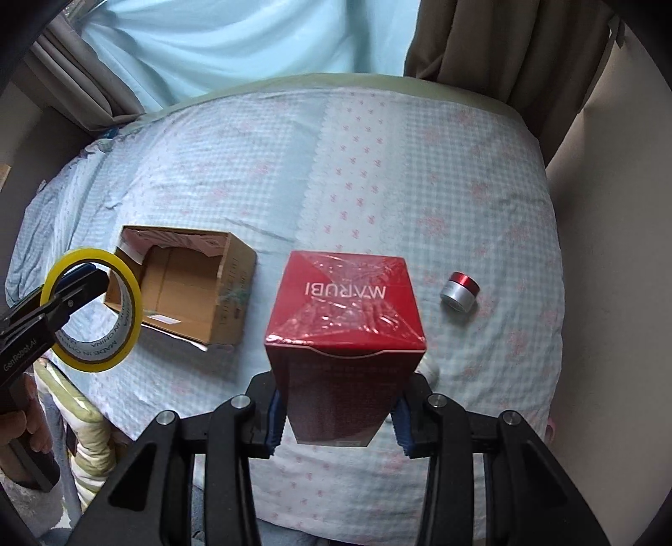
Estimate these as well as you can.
The spot at pixel 235,91 and the spot at pixel 410,470 differ in depth, and the closer of them is the spot at pixel 410,470.
The distance from the camera to the spot at pixel 304,197 is 43.5 centimeters.
From the lens, the spot at pixel 333,420 is about 9.9 centimeters away.
Judging by eye, the spot at pixel 332,108 is 46.8 centimeters from the camera.
The estimated depth of the spot at pixel 173,215 from the camera is 47.8 centimeters.
The spot at pixel 173,215 and the spot at pixel 304,197 sit about 31.3 centimeters from each other.
Judging by eye, the spot at pixel 197,360 is 40.8 centimeters from the camera.
The distance from the spot at pixel 333,420 to the spot at pixel 410,470 is 33.3 centimeters.
